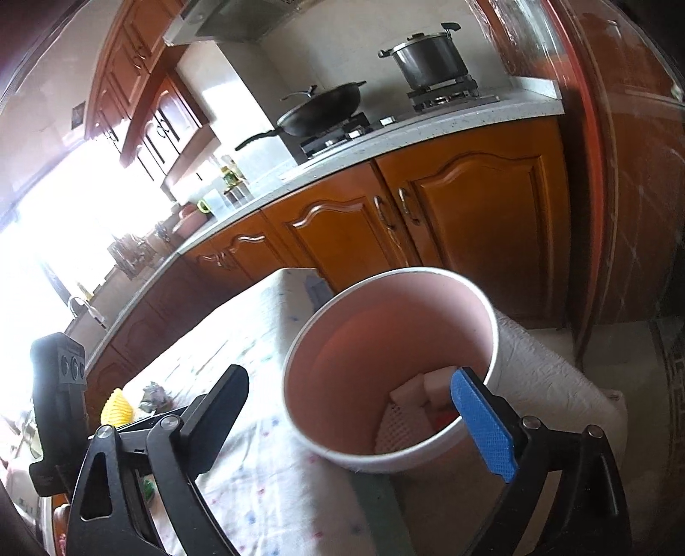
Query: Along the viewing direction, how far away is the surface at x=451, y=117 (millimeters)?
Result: The surface at x=451, y=117 sits about 415 millimeters away.
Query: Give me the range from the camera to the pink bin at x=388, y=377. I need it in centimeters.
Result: Its depth is about 35.4 centimeters.
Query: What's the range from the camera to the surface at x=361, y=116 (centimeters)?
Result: It's roughly 80.5 centimeters from the lens.
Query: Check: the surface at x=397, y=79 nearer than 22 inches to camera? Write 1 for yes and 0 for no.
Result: 0
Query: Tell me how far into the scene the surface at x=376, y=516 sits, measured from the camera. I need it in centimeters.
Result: It's 17.6 centimeters away.
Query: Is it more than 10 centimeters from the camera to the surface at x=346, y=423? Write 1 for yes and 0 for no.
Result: 1
